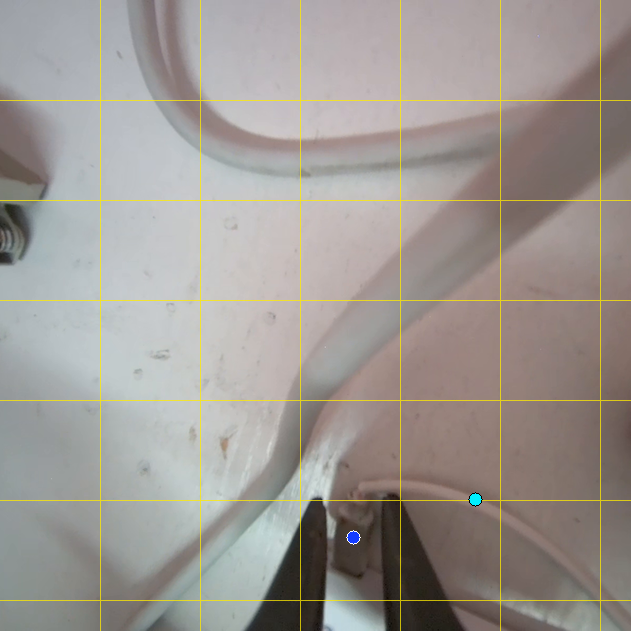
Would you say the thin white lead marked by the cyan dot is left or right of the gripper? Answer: right
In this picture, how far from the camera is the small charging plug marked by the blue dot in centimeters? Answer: 10 cm
